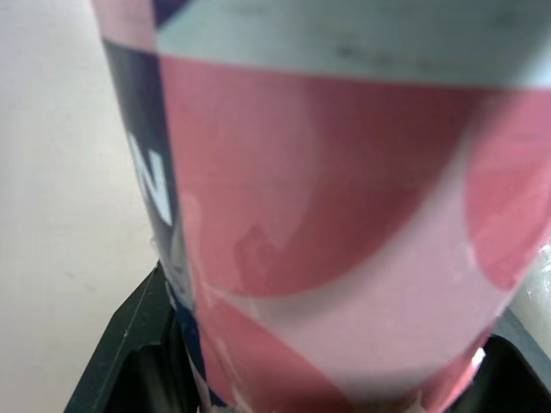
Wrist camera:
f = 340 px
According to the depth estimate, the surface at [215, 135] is 5.7 centimetres from the camera.
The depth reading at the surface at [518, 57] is 7.4 centimetres.
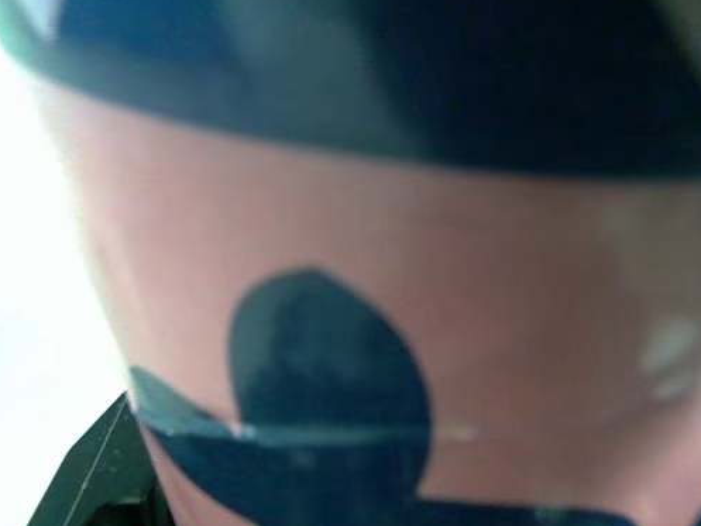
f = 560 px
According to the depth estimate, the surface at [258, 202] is 5.2 centimetres from the camera.
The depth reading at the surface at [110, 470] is 6.5 centimetres.
